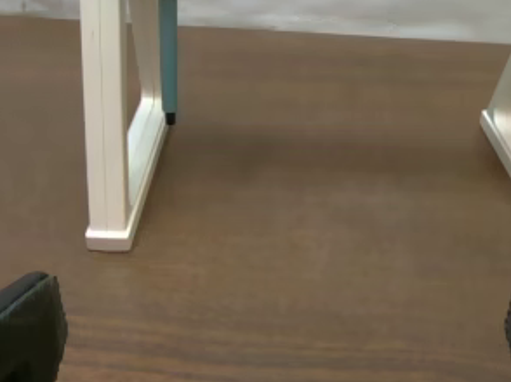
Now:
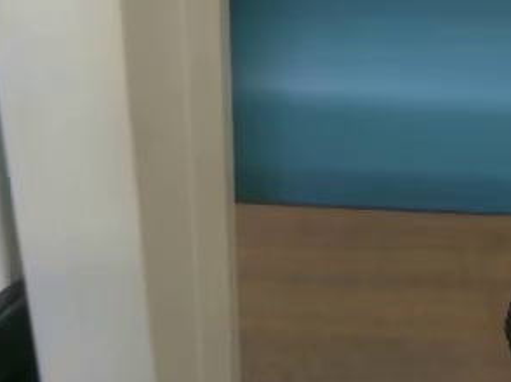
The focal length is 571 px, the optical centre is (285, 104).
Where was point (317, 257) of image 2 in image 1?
[248, 64]
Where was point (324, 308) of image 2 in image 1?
[250, 84]
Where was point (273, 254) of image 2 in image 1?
[219, 62]
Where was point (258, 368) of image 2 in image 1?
[206, 106]
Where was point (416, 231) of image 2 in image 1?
[316, 55]
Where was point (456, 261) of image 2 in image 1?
[339, 68]
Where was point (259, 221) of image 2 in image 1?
[210, 47]
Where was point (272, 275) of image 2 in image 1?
[217, 70]
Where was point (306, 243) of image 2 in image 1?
[242, 58]
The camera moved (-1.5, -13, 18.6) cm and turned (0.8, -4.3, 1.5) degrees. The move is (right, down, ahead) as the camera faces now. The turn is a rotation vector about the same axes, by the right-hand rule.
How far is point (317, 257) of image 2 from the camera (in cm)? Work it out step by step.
Match in image 1: (248, 64)
Lens distortion: small
With the camera's turn undone = (248, 64) rotated by (-0.8, 4.3, -1.5) degrees = (290, 73)
Parallax in y = 73 - 257 = -184 px
Pixels from centre = 73 - 104 = -31 px
Depth = (focal length * move down - pixels from centre * move ahead) / parallax = (571 * (-13) - (-31) * 18.6) / (-184) = (-7423 - (-576.6)) / (-184) = -6846.4 / (-184) = 37.2 cm
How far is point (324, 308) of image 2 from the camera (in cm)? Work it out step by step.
Match in image 1: (250, 84)
Lens distortion: small
With the camera's turn undone = (250, 84) rotated by (-0.8, 4.3, -1.5) degrees = (292, 92)
Parallax in y = 92 - 308 = -216 px
Pixels from centre = 92 - 104 = -12 px
Depth = (focal length * move down - pixels from centre * move ahead) / parallax = (571 * (-13) - (-12) * 18.6) / (-216) = (-7423 - (-223.2)) / (-216) = -7199.8 / (-216) = 33.3 cm
